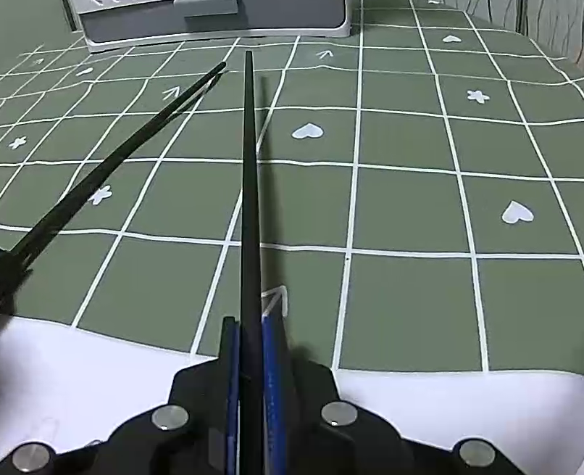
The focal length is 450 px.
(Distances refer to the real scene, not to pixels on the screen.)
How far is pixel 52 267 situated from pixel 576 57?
0.678 m

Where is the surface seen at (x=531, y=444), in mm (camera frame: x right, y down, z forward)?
(75, 63, 112)

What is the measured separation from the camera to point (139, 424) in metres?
0.076

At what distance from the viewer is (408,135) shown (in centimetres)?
21.8

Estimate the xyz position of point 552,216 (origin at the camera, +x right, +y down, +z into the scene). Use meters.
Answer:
(0.114, -0.008, 0.171)

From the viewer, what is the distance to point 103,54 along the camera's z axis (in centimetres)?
35.1

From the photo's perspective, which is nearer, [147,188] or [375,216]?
[375,216]

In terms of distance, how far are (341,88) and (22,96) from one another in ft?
0.875

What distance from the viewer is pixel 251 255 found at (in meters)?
0.146

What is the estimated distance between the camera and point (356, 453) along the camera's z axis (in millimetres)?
72

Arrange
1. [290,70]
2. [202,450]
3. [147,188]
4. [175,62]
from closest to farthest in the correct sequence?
[202,450] < [147,188] < [290,70] < [175,62]

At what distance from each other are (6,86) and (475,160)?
0.397 metres

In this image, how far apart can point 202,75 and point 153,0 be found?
10.3 centimetres

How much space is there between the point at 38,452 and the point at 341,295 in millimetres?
113

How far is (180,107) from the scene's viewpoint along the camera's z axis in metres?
0.257

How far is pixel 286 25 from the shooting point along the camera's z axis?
0.319m

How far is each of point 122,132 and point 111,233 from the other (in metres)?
0.086

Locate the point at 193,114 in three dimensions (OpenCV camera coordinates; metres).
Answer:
(-0.057, -0.072, 0.250)

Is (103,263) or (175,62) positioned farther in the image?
(175,62)

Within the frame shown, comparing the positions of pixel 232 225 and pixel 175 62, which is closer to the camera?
pixel 232 225

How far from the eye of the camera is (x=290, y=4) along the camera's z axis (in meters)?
0.307

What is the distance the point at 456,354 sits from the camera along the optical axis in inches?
5.28

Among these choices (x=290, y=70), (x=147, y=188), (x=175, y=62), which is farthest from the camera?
(x=175, y=62)
